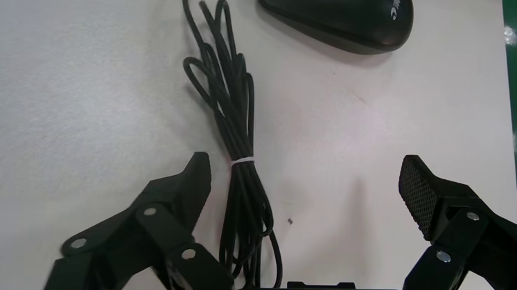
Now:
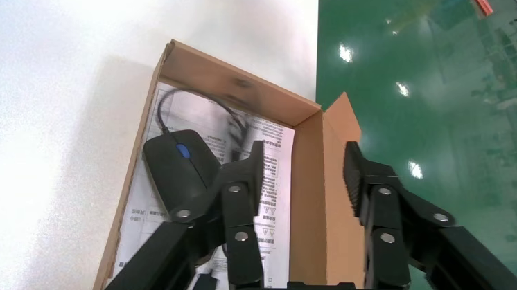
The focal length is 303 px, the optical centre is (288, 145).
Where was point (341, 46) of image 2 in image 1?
out of view
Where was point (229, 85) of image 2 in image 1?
out of view
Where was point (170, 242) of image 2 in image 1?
on the gripper
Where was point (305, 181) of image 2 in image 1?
out of view
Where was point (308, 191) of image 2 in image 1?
out of view
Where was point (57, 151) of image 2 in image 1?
out of view
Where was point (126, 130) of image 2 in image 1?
out of view
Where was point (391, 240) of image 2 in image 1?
on the gripper
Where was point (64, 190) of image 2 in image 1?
out of view
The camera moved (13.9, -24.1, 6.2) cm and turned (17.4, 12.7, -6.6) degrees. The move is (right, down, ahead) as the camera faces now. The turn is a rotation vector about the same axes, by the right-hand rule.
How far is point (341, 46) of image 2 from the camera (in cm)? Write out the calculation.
Same point in image 1: out of view, so can't triangulate
Depth by eye ≈ 186.3 cm
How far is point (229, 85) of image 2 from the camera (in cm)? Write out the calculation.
Same point in image 1: out of view, so can't triangulate
Depth by eye ≈ 29.5 cm
